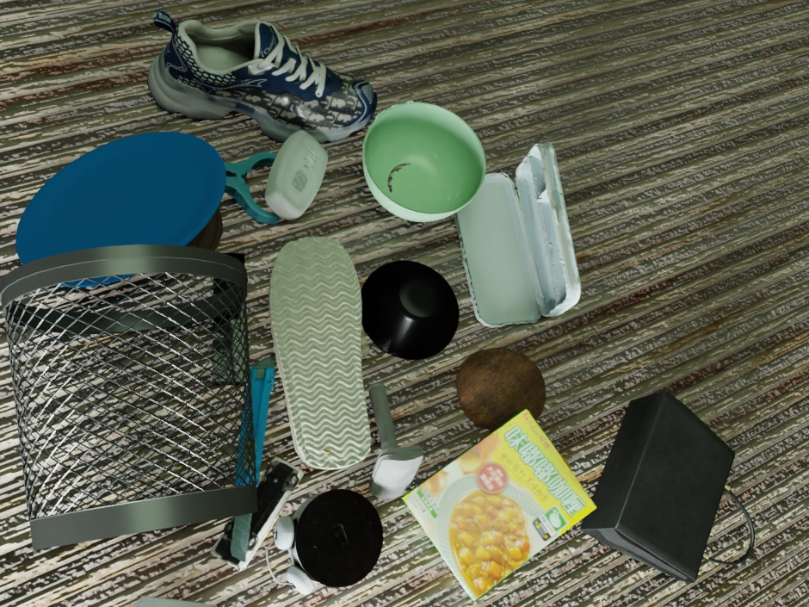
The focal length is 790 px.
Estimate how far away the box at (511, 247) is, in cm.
95.3
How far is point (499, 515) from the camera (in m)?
0.843
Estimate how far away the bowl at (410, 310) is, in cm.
91.2
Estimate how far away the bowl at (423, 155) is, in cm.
95.5
